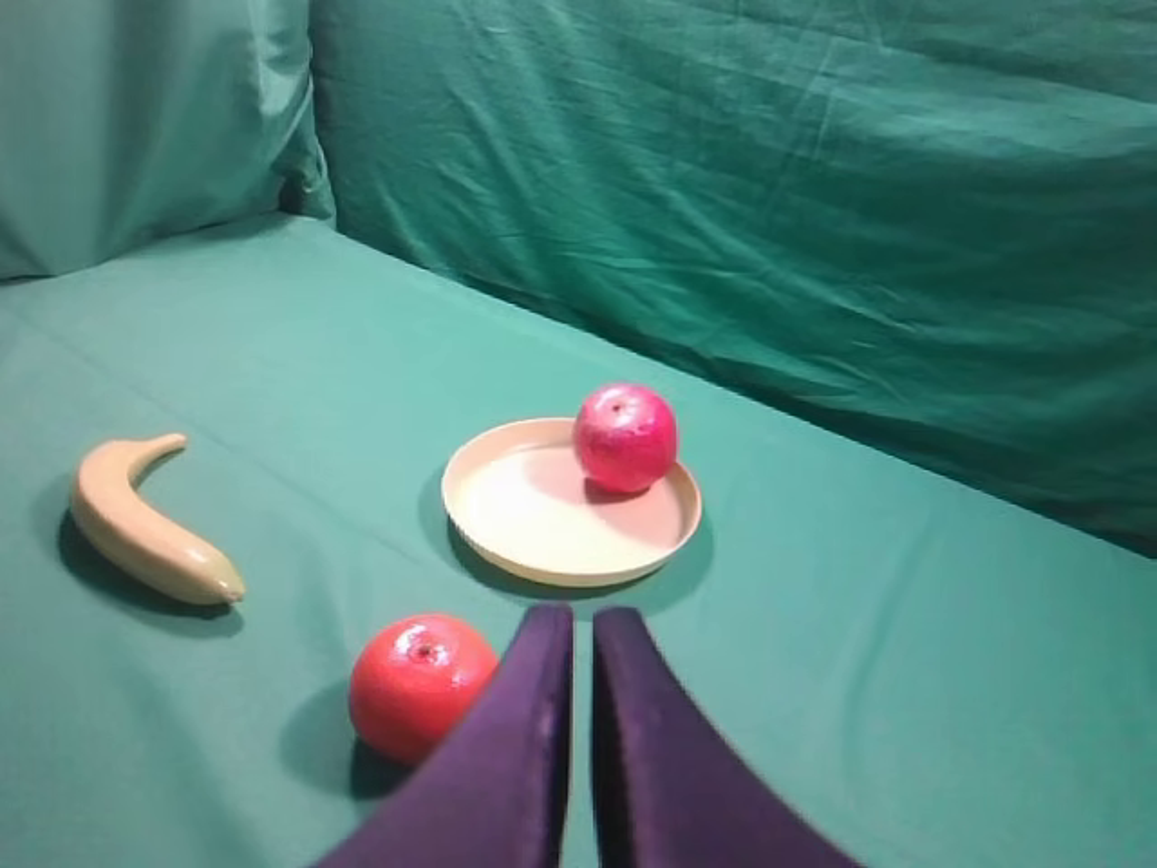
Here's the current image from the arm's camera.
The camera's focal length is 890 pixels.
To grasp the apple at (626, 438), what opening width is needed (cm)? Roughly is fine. approximately 8 cm
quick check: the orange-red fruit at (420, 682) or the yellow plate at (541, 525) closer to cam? the orange-red fruit
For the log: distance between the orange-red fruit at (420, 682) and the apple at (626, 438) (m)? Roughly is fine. approximately 0.27 m
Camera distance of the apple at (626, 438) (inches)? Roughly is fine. approximately 25 in
